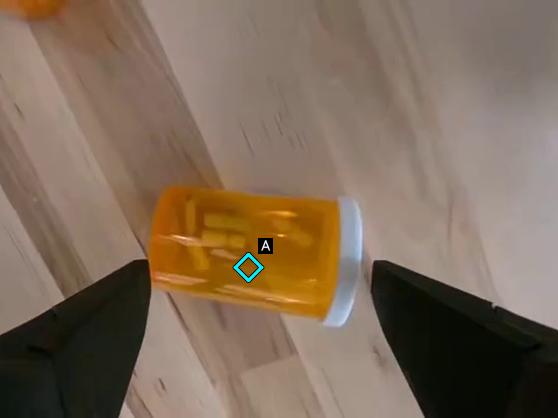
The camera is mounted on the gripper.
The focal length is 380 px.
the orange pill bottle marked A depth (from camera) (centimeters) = 12.9
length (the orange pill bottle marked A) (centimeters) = 7.4
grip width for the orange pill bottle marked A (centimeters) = 3.9
